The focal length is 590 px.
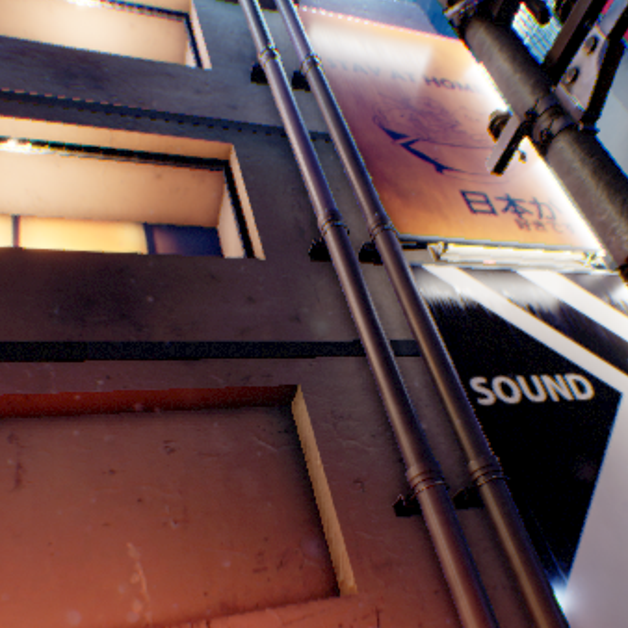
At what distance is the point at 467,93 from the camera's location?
846 cm

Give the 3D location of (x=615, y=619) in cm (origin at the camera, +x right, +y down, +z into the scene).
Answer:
(203, 205, 367)

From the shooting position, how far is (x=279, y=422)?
459cm

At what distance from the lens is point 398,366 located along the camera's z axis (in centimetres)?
450

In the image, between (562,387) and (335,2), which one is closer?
(562,387)

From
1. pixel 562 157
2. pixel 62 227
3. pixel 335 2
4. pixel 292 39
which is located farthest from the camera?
pixel 335 2

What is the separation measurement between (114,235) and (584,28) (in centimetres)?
494

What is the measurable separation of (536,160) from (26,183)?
5.81 metres

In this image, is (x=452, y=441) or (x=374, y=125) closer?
(x=452, y=441)

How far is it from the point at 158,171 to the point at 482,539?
15.6 feet

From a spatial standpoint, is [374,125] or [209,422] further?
[374,125]

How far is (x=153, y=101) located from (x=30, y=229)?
5.92ft

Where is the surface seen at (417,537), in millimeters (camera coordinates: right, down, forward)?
(717, 1559, 3903)

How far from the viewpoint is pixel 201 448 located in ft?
13.9

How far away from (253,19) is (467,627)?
699 centimetres

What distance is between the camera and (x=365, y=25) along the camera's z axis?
893 centimetres

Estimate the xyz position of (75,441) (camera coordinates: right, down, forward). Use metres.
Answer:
(-1.65, 0.89, 4.02)

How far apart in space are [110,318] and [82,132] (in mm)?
2341

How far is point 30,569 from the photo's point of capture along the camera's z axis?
3.36m

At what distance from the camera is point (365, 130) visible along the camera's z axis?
703cm

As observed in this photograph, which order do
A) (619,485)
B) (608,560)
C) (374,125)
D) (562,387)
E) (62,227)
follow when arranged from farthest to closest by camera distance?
(374,125) > (62,227) > (562,387) > (619,485) > (608,560)

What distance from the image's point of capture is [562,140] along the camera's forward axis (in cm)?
274

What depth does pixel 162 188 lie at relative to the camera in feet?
21.7
